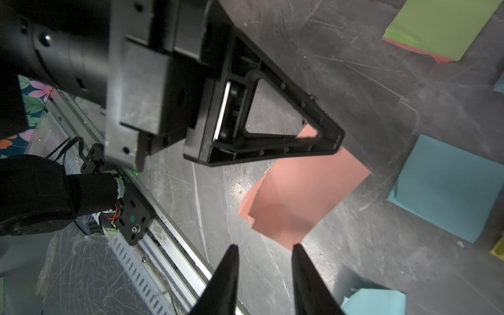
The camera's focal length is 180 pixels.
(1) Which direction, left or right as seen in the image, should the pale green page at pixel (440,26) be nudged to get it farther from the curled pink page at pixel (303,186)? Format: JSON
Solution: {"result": "right"}
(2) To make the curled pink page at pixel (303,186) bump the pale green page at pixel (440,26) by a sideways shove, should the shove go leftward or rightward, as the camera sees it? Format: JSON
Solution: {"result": "rightward"}
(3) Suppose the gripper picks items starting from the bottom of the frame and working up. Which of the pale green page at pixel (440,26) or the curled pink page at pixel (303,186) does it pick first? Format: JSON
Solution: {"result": "the curled pink page"}
